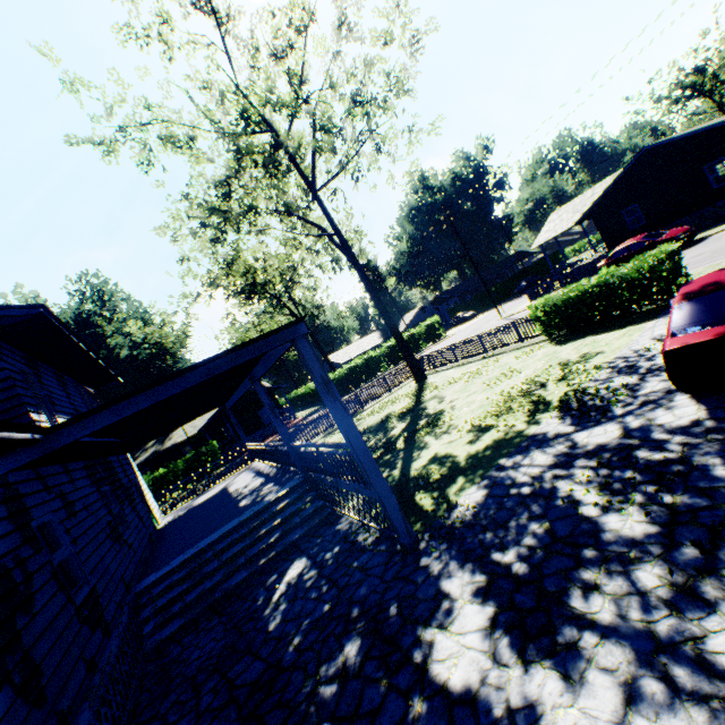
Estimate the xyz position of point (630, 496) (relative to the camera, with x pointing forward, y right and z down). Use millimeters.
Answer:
(4910, 3629, 1818)

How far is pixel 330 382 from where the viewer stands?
6.36 m

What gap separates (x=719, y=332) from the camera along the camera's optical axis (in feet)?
17.8

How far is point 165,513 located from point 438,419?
14.1 meters

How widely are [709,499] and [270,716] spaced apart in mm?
5926

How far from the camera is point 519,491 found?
20.8 feet

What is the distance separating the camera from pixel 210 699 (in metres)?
5.35

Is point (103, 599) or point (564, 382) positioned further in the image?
point (564, 382)

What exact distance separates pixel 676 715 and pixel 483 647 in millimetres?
1695

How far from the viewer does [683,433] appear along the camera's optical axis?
5582 mm

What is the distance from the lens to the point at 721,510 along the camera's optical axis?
4035 millimetres

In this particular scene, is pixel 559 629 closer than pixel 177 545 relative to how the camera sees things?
Yes

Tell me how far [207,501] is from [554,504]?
14.1 metres

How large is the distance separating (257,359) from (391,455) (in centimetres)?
563

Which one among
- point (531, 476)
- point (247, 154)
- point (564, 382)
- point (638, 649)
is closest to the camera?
point (638, 649)

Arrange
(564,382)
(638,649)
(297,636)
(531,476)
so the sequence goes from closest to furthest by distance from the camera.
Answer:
(638,649)
(297,636)
(531,476)
(564,382)

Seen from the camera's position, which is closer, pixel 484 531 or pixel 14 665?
pixel 14 665

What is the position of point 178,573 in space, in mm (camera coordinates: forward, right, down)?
(8586, -4360, 5004)

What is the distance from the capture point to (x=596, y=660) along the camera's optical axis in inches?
128

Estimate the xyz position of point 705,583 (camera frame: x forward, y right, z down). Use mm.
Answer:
(3404, 3218, 2080)

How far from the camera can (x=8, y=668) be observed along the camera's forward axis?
3992mm

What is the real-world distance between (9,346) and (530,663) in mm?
12862

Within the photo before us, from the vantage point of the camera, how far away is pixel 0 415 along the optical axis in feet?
27.1
